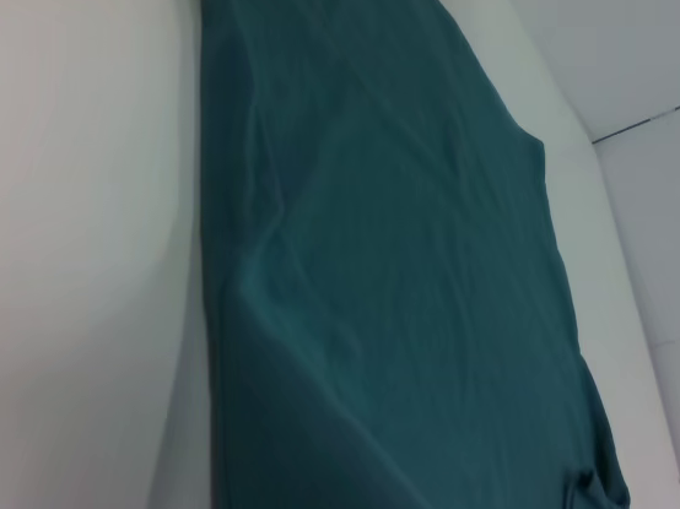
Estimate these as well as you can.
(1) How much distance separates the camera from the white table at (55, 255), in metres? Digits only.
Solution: 0.216
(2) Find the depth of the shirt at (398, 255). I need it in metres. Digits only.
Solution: 0.420
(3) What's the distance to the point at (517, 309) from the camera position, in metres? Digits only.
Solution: 0.573
